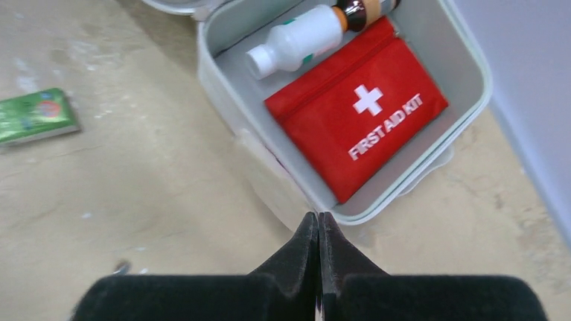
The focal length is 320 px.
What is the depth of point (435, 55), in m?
0.385
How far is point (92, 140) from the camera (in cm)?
29.6
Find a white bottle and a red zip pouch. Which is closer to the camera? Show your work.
White bottle: at (301, 39), depth ≈ 31.8 cm
Red zip pouch: at (351, 111), depth ≈ 35.6 cm
Comparison: 31.8 < 35.6
Closer to the camera: white bottle
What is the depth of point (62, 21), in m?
0.291
